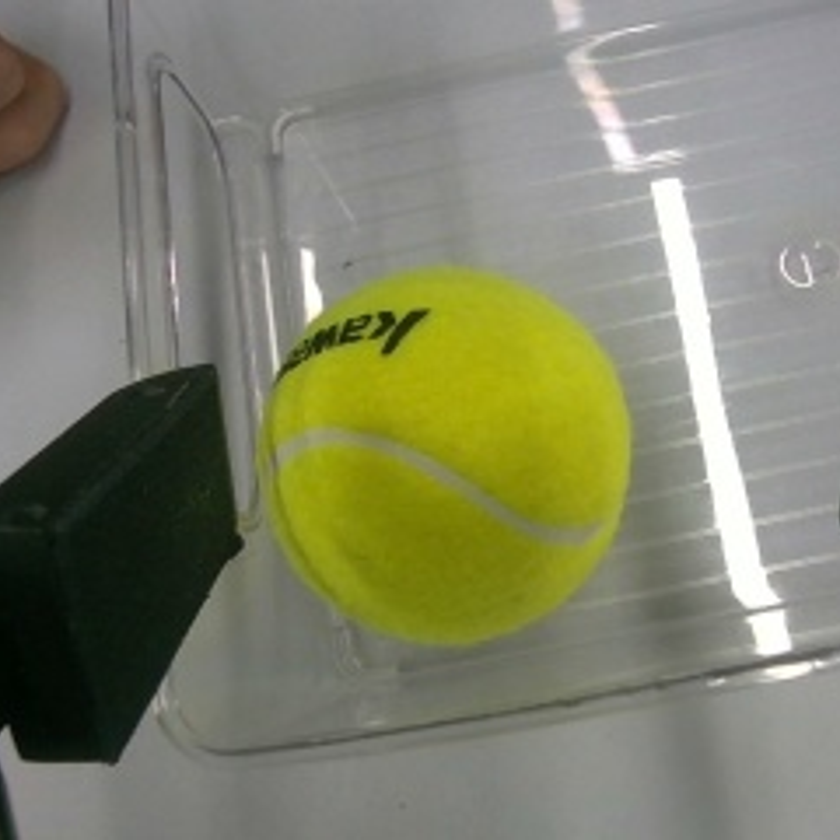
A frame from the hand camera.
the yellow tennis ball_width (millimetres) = 60
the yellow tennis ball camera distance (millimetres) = 115
